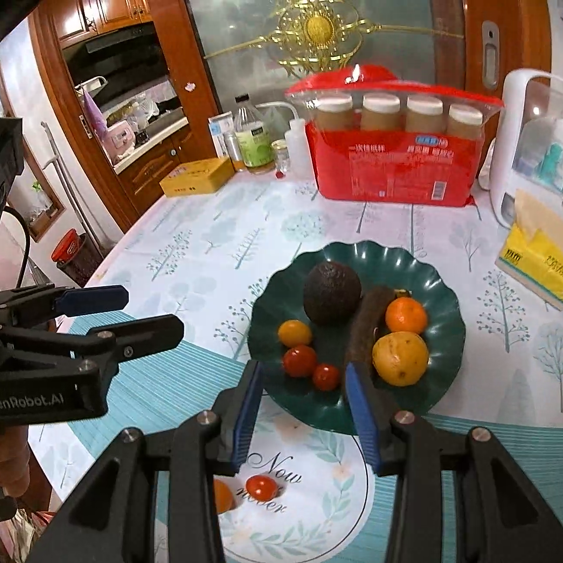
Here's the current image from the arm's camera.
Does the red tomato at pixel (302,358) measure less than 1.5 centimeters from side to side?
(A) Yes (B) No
(B) No
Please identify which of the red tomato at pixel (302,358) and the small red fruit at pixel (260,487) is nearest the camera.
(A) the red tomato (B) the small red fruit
(B) the small red fruit
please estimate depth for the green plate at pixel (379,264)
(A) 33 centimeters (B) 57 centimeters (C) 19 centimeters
(A) 33 centimeters
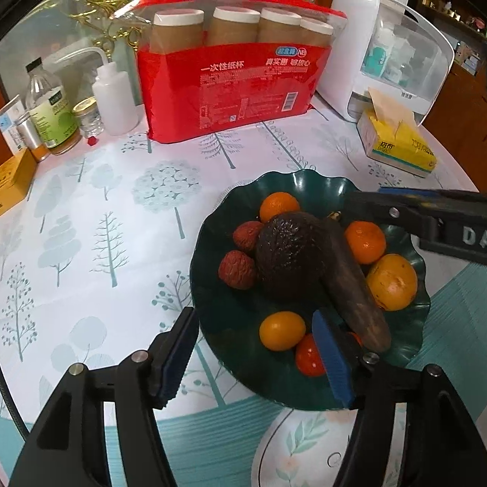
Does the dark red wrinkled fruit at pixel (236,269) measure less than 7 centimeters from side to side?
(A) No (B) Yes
(B) Yes
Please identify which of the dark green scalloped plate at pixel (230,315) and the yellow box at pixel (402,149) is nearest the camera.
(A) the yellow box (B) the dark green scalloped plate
(B) the dark green scalloped plate
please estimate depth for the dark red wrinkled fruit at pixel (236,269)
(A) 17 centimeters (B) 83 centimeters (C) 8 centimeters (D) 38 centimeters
(A) 17 centimeters
